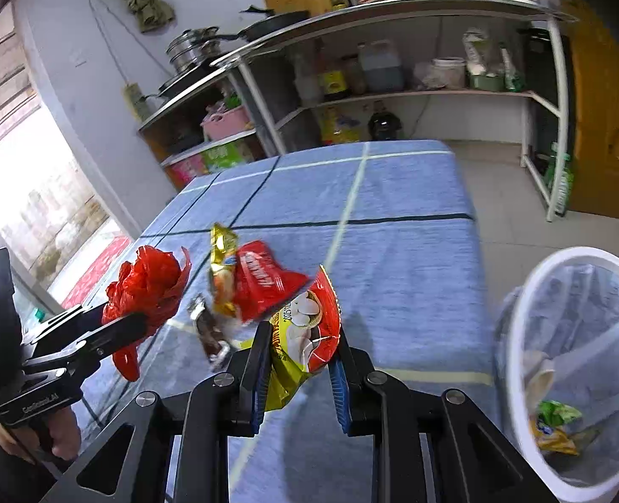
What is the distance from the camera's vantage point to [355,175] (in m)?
0.35

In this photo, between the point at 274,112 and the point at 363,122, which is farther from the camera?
the point at 363,122

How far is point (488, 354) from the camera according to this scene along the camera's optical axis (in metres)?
0.13

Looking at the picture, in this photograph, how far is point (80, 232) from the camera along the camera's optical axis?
2615 millimetres

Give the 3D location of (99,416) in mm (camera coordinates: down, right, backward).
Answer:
(184, -236, -175)

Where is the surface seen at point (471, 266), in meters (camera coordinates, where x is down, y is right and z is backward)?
(0.010, 0.133, -0.185)

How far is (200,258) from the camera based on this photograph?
0.33 meters

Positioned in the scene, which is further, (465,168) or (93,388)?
(465,168)

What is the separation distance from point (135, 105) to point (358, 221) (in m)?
1.31

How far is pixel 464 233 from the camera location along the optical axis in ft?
0.69

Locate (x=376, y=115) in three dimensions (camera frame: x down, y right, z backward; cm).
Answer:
(-58.6, 29.2, -98.9)

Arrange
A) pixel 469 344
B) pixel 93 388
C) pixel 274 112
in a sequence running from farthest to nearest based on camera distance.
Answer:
1. pixel 274 112
2. pixel 93 388
3. pixel 469 344

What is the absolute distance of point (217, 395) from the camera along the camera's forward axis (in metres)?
0.07

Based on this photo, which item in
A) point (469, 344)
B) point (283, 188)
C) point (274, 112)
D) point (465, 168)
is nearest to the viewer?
point (469, 344)

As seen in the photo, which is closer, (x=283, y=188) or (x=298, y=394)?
(x=298, y=394)

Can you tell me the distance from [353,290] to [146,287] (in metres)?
0.16

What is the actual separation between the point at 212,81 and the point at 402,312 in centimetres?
95.3

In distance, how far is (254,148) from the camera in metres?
1.10

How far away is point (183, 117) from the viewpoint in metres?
1.04

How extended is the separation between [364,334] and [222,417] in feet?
0.44

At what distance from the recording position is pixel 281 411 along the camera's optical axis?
153mm

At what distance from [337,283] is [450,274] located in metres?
0.10

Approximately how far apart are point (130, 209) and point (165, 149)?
0.37 meters
